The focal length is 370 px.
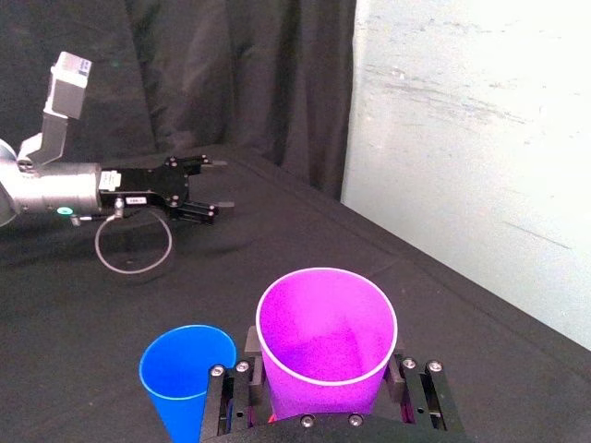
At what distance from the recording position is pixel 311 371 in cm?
19.6

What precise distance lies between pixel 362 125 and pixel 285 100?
0.210 meters

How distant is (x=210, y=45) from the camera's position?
2.560ft

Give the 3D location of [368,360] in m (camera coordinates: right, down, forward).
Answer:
(0.034, 0.066, 0.178)

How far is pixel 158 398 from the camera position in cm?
22.3

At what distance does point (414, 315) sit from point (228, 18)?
28.00 inches

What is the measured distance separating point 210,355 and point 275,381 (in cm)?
15.7

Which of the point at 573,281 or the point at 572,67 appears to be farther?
the point at 573,281

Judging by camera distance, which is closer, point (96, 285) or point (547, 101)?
point (96, 285)

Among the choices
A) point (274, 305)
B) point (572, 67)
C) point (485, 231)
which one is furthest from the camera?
point (485, 231)

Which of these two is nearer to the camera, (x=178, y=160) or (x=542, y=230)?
(x=178, y=160)

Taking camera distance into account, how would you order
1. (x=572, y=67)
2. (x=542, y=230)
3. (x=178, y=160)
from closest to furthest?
1. (x=178, y=160)
2. (x=572, y=67)
3. (x=542, y=230)

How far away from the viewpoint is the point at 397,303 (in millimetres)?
428

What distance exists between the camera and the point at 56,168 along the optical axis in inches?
15.21

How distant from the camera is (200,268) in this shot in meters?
0.473

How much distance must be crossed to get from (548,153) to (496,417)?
49.5 centimetres

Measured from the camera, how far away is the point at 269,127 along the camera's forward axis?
933mm

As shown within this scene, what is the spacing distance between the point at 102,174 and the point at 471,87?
65.6cm

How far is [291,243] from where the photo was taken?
1.749 feet

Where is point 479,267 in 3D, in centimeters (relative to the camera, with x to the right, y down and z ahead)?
(39.0, 8.6, 78.2)

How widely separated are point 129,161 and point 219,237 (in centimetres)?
39.5

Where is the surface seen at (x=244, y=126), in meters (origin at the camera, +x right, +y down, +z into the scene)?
(-0.138, -0.253, 0.912)

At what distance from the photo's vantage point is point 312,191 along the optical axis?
69.2 cm
